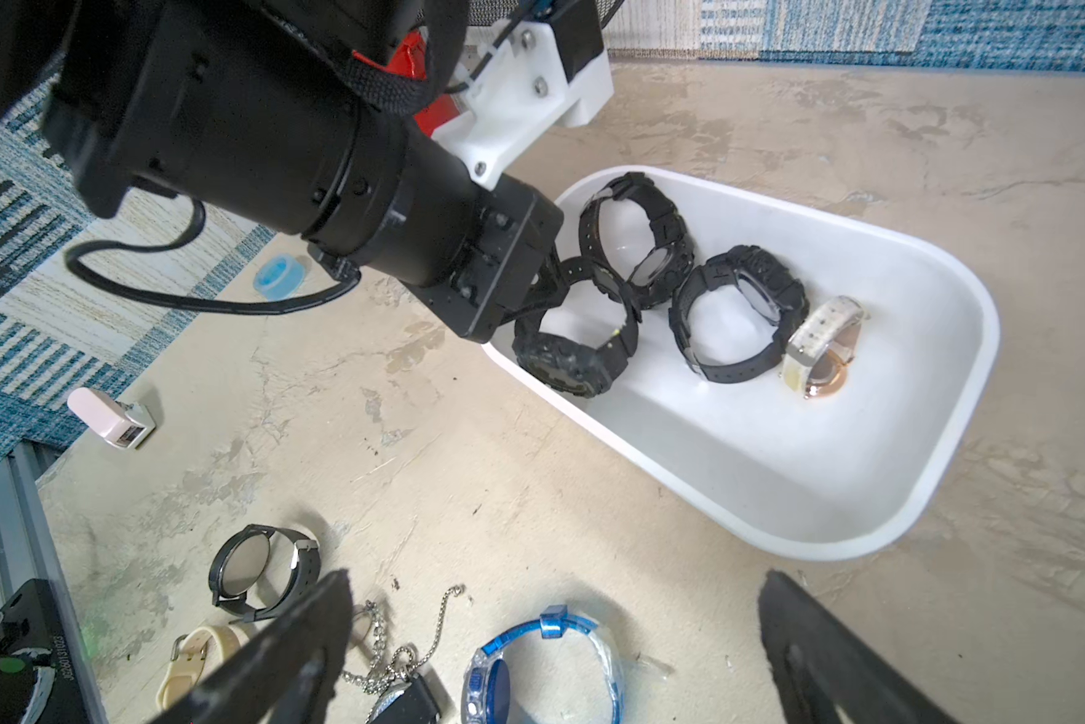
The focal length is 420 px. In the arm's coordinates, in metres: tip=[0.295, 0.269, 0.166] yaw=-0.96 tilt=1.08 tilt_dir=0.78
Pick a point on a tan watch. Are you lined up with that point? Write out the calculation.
Tan watch: pixel (213, 642)
Going straight down, the gripper lands at: (643, 638)
Gap right in the image: about -0.293 m
Gap up in the image: about -0.002 m
Image right, in the arm's axes = (cos(yaw), sin(yaw)) = (cos(-0.96), sin(-0.96)) = (0.574, -0.819)
Image up, in the arm's axes = (-sin(yaw), cos(yaw)) = (0.819, 0.574)
Move = gap right * image right + gap up * image up = -0.293 * (0.574, -0.819) + (-0.002) * (0.819, 0.574) = (-0.170, 0.239) m
New position = tip + move = (0.295, 0.269) + (-0.170, 0.239) = (0.125, 0.508) m
Distance to move = sqrt((-0.170)^2 + 0.239^2) = 0.293 m
Lined up (within 0.02 m)? 0.293 >= 0.02, so no
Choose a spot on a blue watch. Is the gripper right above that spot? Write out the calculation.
Blue watch: pixel (487, 675)
Going straight down, the gripper lands at: (643, 638)
Gap right in the image: about -0.073 m
Gap up in the image: about -0.016 m
Image right, in the arm's axes = (cos(yaw), sin(yaw)) = (cos(-0.96), sin(-0.96)) = (0.574, -0.819)
Image up, in the arm's axes = (-sin(yaw), cos(yaw)) = (0.819, 0.574)
Move = gap right * image right + gap up * image up = -0.073 * (0.574, -0.819) + (-0.016) * (0.819, 0.574) = (-0.055, 0.051) m
New position = tip + move = (0.295, 0.269) + (-0.055, 0.051) = (0.240, 0.320) m
Distance to move = sqrt((-0.055)^2 + 0.051^2) = 0.075 m
Lined up (within 0.02 m)? 0.075 >= 0.02, so no
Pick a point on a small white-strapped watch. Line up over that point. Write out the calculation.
Small white-strapped watch: pixel (819, 349)
Going straight down, the gripper lands at: (643, 638)
Gap right in the image: about 0.107 m
Gap up in the image: about 0.114 m
Image right, in the arm's axes = (cos(yaw), sin(yaw)) = (cos(-0.96), sin(-0.96)) = (0.574, -0.819)
Image up, in the arm's axes = (-sin(yaw), cos(yaw)) = (0.819, 0.574)
Move = gap right * image right + gap up * image up = 0.107 * (0.574, -0.819) + 0.114 * (0.819, 0.574) = (0.155, -0.022) m
New position = tip + move = (0.295, 0.269) + (0.155, -0.022) = (0.450, 0.247) m
Distance to move = sqrt(0.155^2 + (-0.022)^2) = 0.157 m
Lined up already (within 0.02 m)? 0.157 >= 0.02, so no
